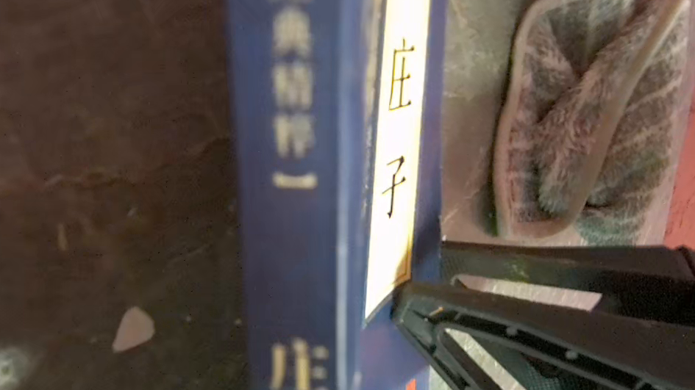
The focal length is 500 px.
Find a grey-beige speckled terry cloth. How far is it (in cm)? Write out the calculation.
Location: (583, 141)
Opposite edges: (514, 40), (683, 66)
Size in the image = √((683 − 514)² + (66 − 40)²) = 171 px
Physical size ≈ 7.2 cm
Distance = focal length × physical size / size in the image = 500 × 7.2 / 171 = 21.1 cm
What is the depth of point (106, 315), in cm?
9.7
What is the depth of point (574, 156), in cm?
21.8
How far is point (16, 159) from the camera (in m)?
0.08
